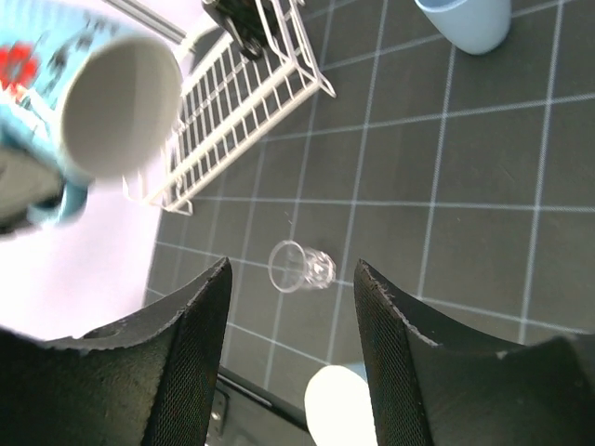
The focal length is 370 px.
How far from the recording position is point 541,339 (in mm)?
328

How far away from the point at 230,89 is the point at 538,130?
0.558 metres

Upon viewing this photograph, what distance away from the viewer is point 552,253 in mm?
334

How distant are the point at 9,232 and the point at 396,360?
26.0 cm

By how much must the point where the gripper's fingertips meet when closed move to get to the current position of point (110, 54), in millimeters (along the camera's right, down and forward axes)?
(-83, -95, 14)

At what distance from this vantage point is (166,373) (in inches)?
3.03

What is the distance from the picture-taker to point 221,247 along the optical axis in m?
0.672

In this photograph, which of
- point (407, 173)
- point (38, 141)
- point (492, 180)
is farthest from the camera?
point (407, 173)

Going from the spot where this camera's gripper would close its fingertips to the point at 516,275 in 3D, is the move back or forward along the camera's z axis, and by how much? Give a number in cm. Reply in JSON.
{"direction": "forward", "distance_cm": 20.1}

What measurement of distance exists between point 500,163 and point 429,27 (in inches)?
8.40

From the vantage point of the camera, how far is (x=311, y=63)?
0.518 m

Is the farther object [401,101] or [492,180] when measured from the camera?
[401,101]

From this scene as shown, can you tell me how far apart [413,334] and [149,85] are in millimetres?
182

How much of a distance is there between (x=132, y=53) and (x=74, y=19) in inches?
1.03

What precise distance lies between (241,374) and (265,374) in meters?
0.055

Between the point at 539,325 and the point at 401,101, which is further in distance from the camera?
the point at 401,101

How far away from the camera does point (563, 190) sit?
0.337 m

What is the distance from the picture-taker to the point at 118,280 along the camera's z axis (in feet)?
2.716

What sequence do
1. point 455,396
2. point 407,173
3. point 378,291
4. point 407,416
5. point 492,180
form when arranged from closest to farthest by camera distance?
point 455,396
point 407,416
point 378,291
point 492,180
point 407,173

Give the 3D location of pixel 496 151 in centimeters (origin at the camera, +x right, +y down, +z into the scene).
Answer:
(21.0, -7.5, 38.3)

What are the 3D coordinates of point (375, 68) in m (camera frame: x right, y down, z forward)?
(0.108, -0.218, 0.511)

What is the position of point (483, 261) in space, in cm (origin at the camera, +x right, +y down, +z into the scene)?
(19.0, 4.0, 37.2)

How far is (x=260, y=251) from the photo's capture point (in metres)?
0.600

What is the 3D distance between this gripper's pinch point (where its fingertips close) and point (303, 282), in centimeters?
32.8

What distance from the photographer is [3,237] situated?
239 millimetres

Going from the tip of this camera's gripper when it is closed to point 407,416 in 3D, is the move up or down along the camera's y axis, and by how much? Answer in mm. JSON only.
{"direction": "down", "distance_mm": 25}

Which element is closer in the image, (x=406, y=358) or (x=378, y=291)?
(x=406, y=358)
